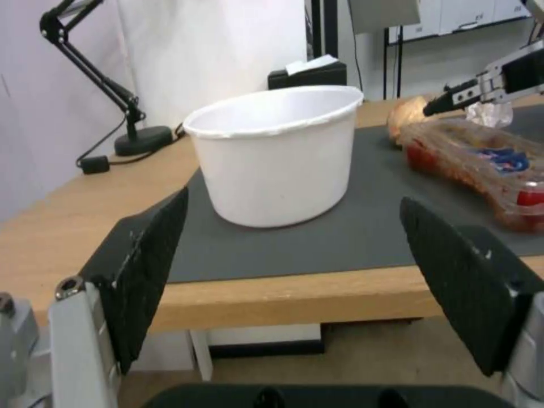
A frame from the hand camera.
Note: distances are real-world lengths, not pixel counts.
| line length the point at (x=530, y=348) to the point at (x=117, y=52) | 100.1 cm. |
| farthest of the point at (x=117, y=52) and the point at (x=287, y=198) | The point at (x=117, y=52). |
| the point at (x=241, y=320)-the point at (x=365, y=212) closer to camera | The point at (x=241, y=320). |
